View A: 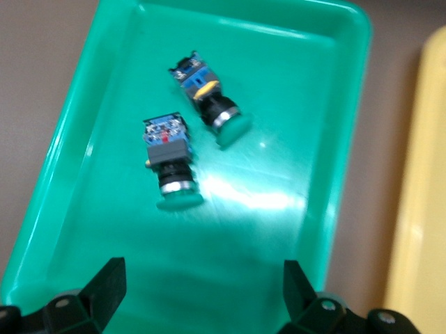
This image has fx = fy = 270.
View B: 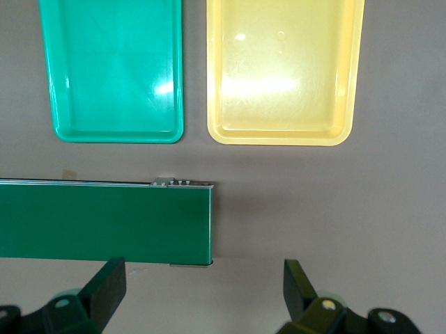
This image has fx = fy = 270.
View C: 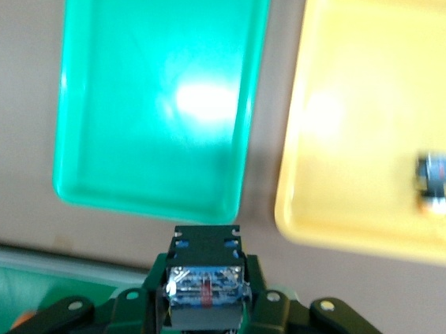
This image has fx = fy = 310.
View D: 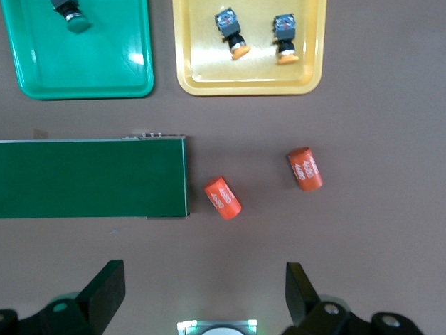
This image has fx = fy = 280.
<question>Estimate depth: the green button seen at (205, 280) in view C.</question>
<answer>About 12.9 centimetres.</answer>
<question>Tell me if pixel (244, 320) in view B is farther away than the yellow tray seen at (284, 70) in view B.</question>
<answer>Yes.</answer>
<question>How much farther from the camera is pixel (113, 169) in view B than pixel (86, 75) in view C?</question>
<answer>13.8 centimetres.</answer>
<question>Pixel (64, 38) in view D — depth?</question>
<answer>About 51.7 centimetres.</answer>
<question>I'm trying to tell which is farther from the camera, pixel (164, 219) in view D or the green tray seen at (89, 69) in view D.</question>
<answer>Pixel (164, 219) in view D.</answer>
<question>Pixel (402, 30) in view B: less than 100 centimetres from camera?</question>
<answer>Yes.</answer>
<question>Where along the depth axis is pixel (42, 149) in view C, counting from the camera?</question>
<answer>About 43.6 centimetres.</answer>
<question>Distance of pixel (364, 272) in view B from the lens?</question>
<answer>About 57.7 centimetres.</answer>
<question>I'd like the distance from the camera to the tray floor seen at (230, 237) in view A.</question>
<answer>About 23.8 centimetres.</answer>
